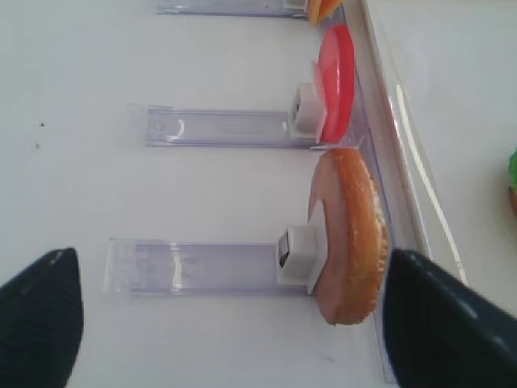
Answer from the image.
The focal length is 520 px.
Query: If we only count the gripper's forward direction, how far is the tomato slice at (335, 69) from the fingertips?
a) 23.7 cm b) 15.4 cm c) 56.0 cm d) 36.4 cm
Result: a
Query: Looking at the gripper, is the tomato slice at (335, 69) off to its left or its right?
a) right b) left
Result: a
